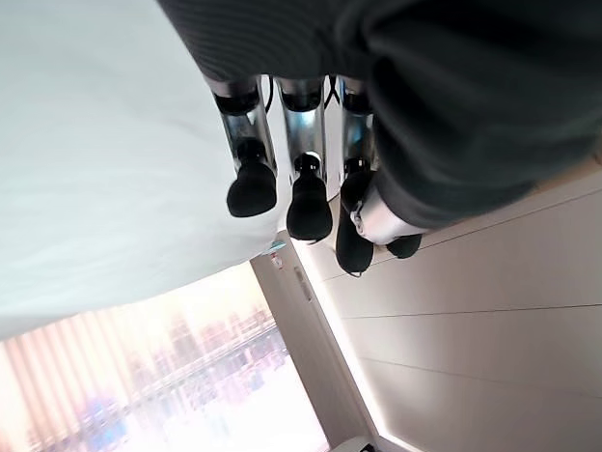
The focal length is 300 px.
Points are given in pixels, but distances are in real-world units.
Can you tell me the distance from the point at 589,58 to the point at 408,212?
0.065m

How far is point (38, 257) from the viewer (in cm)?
53.7

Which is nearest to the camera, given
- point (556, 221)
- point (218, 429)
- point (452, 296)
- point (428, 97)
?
point (428, 97)

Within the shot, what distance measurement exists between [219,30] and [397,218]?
0.293 feet

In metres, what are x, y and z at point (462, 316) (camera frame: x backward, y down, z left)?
(-1.198, 0.371, -0.663)

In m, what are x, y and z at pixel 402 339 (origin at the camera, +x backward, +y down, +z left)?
(-1.446, 0.564, -0.505)

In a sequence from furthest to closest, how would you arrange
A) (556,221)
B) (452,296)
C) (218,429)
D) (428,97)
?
(218,429) → (452,296) → (556,221) → (428,97)

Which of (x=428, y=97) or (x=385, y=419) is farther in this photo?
(x=385, y=419)

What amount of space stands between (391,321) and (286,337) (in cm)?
74.6

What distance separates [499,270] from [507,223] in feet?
0.596

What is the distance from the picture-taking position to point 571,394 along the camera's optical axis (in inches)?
39.02

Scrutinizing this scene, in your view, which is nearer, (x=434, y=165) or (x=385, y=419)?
(x=434, y=165)

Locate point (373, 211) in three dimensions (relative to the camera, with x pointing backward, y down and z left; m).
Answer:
(-0.139, -0.006, -0.034)

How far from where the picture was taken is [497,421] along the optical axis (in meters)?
1.204

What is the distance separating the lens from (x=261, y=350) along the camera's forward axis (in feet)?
6.112

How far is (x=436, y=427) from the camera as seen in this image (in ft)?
4.770

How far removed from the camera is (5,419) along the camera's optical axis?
1252mm

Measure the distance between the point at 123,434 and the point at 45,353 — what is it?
0.536 m

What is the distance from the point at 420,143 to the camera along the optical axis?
0.081m

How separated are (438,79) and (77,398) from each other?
1917 mm

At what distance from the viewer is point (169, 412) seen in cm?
154.2

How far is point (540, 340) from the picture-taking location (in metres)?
1.029

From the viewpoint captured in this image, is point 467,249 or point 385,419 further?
point 385,419
